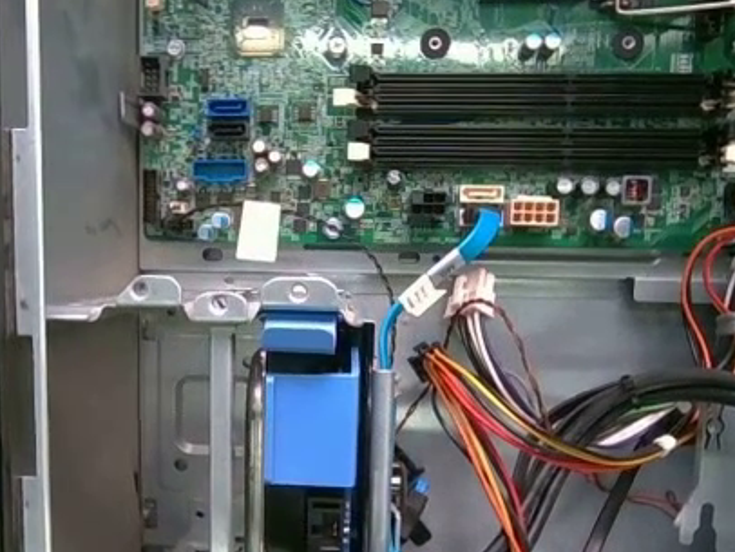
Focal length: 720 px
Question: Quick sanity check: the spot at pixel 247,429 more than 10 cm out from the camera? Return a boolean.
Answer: true

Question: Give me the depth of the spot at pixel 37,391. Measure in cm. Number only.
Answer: 15.2

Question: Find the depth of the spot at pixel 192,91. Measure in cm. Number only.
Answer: 30.3

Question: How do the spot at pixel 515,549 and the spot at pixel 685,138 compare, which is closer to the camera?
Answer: spot at pixel 515,549

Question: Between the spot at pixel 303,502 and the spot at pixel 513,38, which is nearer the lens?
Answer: spot at pixel 303,502

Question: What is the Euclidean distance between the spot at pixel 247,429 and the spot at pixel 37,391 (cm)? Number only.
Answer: 5.0

